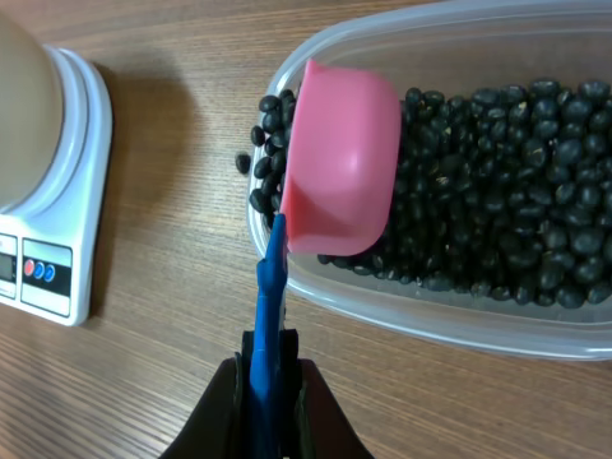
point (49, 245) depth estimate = 12.1 in.
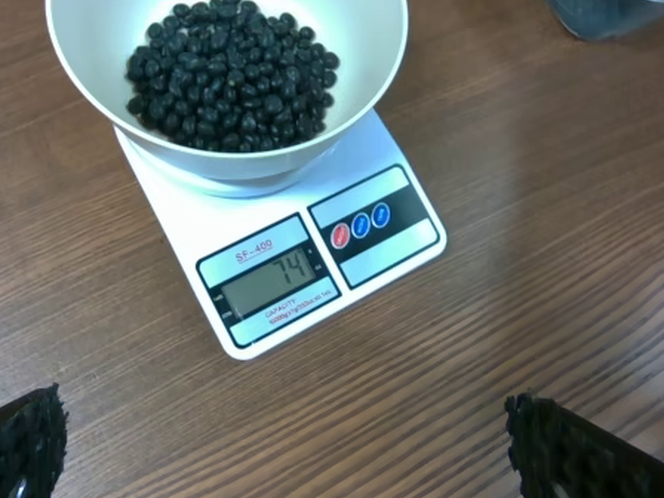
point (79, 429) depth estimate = 9.9 in.
